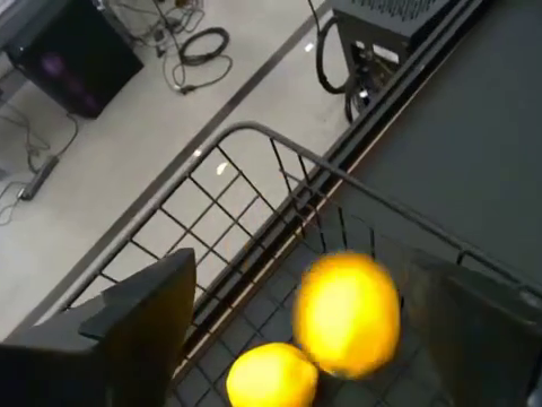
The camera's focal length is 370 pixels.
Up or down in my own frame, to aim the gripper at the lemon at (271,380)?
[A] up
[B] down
B
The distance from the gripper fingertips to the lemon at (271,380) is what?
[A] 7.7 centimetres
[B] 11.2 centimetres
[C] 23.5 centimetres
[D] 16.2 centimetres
D
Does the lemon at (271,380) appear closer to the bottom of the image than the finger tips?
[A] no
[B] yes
B
